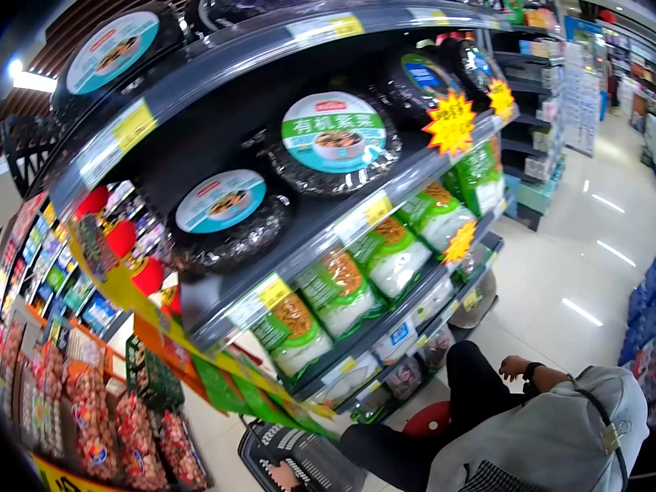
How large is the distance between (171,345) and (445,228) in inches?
24.15

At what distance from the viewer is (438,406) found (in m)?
0.635

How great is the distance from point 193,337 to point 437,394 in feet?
3.590

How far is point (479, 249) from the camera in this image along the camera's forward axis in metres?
0.752

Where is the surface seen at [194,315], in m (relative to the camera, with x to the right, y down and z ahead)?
(-0.189, 0.093, 0.307)

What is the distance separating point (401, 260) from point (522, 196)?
143.3 cm

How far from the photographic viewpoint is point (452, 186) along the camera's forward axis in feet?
2.129

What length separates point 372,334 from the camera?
52.9 centimetres

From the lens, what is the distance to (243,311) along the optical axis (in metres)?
0.298

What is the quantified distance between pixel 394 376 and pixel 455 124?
0.836 meters

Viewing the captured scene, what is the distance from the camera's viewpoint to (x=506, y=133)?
116.2 cm

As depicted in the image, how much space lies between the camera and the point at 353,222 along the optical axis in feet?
1.110

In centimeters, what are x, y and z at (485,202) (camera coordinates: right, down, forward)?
(42.9, -12.4, 58.8)

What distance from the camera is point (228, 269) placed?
34.2 centimetres

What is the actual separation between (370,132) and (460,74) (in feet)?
1.207

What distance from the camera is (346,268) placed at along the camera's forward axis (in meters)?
0.514

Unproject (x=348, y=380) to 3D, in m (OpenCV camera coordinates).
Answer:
(0.049, 0.369, 0.622)

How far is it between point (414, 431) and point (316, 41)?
93.7cm
